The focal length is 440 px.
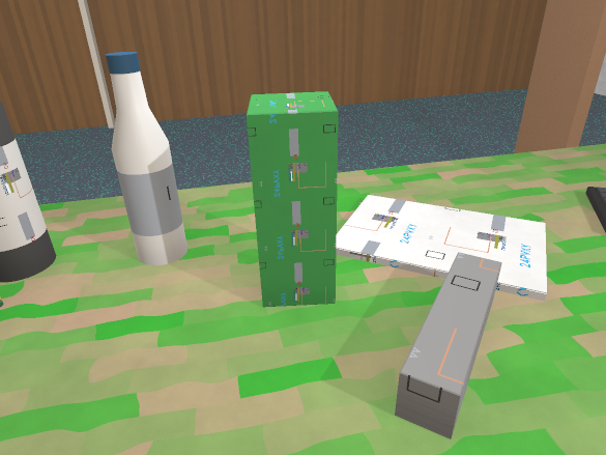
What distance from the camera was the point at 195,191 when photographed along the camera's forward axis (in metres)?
0.703

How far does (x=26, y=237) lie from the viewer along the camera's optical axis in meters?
0.482

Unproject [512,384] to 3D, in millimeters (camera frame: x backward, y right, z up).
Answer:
(-350, 167, -125)

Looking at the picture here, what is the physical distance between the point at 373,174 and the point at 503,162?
0.241 meters

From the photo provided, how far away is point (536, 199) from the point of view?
0.645m

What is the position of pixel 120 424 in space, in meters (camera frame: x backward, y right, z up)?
(-0.323, -0.137, -0.148)

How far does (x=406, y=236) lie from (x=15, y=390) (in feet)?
1.402

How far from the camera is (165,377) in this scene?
36.2cm

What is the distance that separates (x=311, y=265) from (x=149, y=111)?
23.5cm

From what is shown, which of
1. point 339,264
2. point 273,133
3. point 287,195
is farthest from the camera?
point 339,264

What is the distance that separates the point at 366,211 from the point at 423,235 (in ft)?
0.302

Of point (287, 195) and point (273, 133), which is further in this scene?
point (287, 195)

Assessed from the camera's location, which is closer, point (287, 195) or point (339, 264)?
point (287, 195)

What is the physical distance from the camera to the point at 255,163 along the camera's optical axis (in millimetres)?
366

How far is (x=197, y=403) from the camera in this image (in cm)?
33.8

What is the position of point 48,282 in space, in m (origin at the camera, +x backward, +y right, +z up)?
(-0.487, -0.288, -0.062)

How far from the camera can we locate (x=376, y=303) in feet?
1.452

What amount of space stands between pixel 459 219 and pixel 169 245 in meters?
0.370

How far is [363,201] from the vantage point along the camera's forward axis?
631 millimetres

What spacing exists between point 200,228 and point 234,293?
0.531 ft

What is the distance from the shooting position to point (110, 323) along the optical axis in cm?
42.3

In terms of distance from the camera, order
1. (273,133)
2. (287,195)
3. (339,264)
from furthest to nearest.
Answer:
(339,264), (287,195), (273,133)
